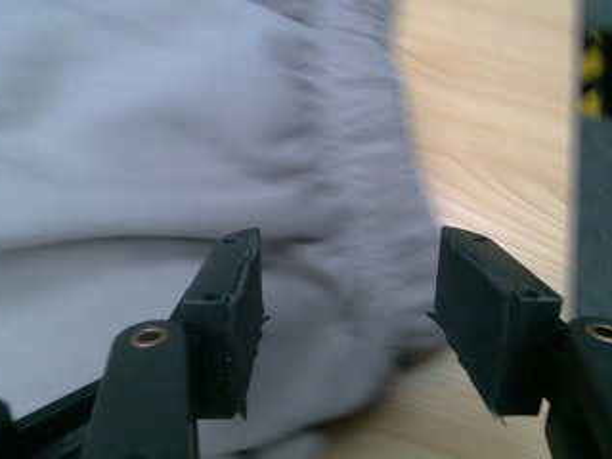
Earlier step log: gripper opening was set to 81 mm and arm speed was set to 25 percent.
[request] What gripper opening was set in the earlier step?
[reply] The gripper opening was set to 81 mm.
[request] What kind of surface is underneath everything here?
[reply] It is a light surface with a wood-grain look.
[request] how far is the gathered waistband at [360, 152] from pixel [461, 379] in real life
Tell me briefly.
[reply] Somewhere around 9.1 cm.
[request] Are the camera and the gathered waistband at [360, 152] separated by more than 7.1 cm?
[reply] Yes
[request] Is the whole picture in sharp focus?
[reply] No, the image is soft overall, and the fabric looks blurrier than the gripper.
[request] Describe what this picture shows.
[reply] A dark two-fingered gripper is held open over a piece of greyish fabric with a gathered edge, lying on a pale wood-grain surface.
